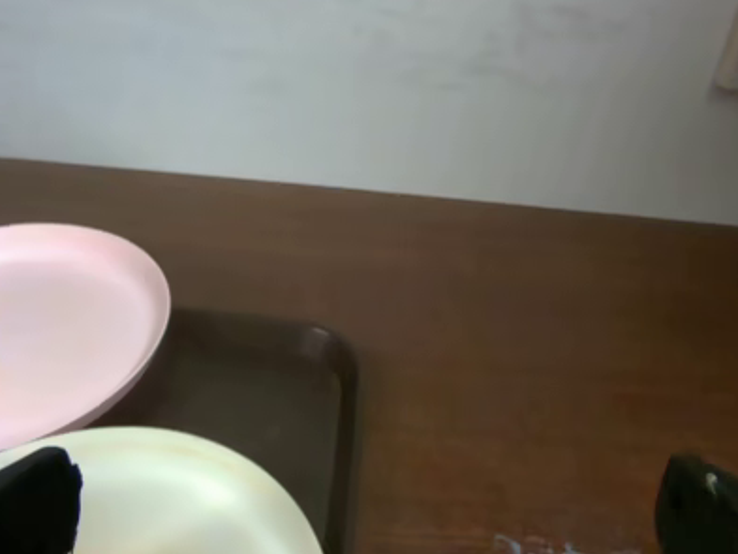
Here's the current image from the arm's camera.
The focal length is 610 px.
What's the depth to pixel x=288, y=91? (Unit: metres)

0.574 m

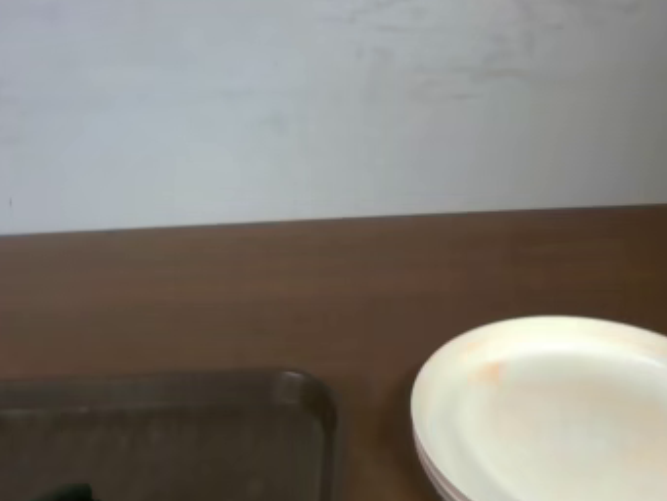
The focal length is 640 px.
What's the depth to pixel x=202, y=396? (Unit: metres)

0.391 m

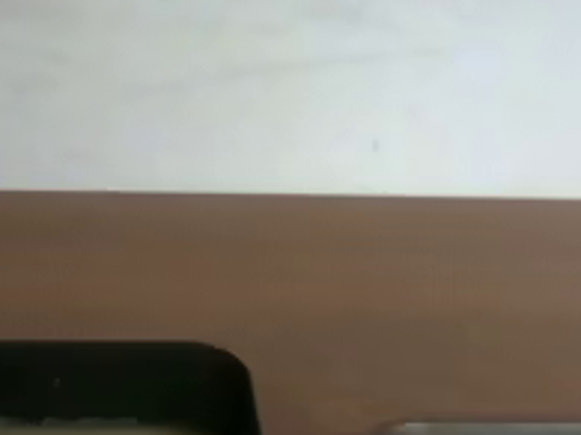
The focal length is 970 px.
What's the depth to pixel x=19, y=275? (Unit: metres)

0.511 m

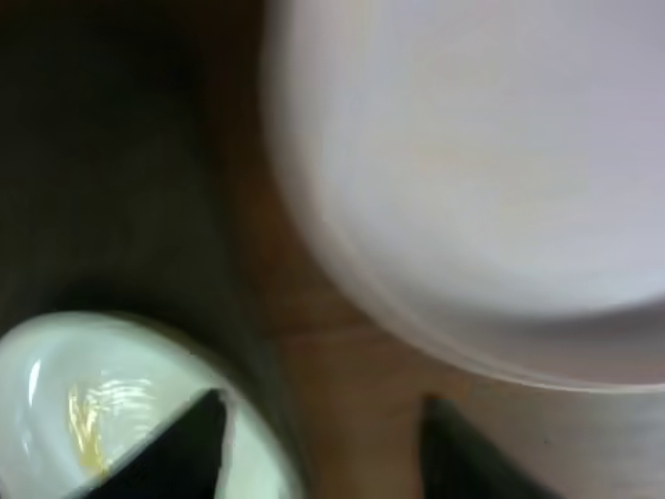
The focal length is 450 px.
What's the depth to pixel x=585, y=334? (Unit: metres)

0.162 m

